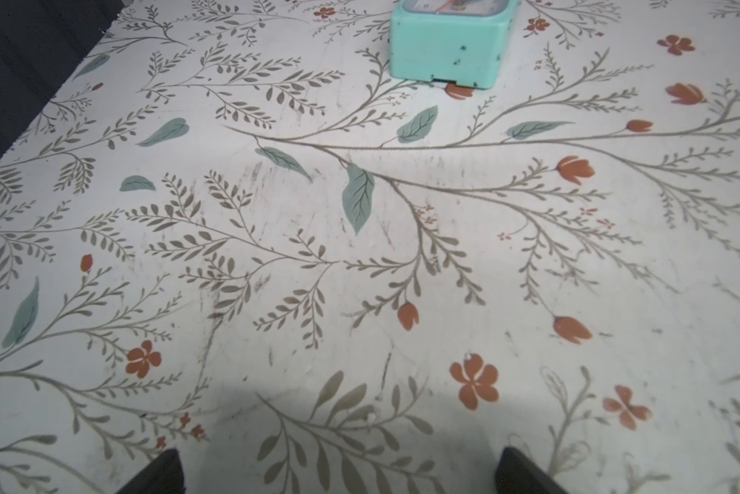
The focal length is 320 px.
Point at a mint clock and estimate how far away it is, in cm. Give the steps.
Pixel: (450, 40)
Endpoints: (389, 42), (507, 42)
Span in the image = 507 − 389 = 118 px
Actual span ≈ 5.9 cm
Distance from the camera = focal length × actual span ÷ span in the image = 320 × 5.9 ÷ 118 = 16.0 cm
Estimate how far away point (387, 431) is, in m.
0.107
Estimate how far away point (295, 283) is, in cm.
13.7
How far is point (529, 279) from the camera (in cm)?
12.5
